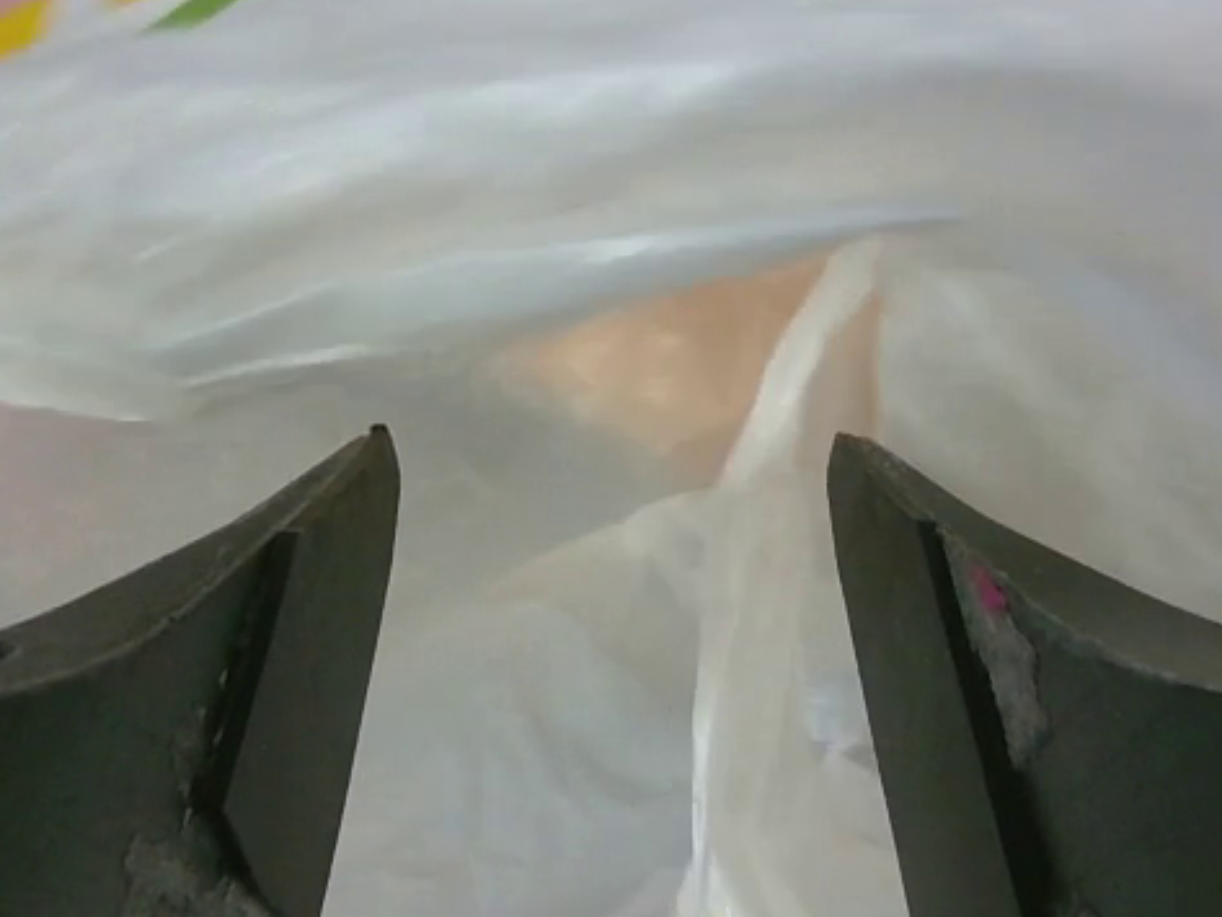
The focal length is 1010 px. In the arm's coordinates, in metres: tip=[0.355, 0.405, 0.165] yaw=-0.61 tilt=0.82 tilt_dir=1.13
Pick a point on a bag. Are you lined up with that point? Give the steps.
Bag: at (776, 83)
Spot straight below the gripper: (694, 373)
Offset right in the image ≈ 0.022 m
Offset up in the image ≈ 0.059 m
Image right, in the arm's axes = (cos(yaw), sin(yaw)) = (cos(-0.61), sin(-0.61)) = (0.820, -0.573)
Image up, in the arm's axes = (-sin(yaw), cos(yaw)) = (0.573, 0.820)
Move = offset right × image right + offset up × image up = 0.022 × (0.820, -0.573) + 0.059 × (0.573, 0.820) = (0.052, 0.036) m
Target = tip + move = (0.355, 0.405) + (0.052, 0.036) = (0.407, 0.441) m
Distance to move = √(0.052² + 0.036²) = 0.063 m
Lined up (within 0.02 m)? 0.063 ≥ 0.02, so no
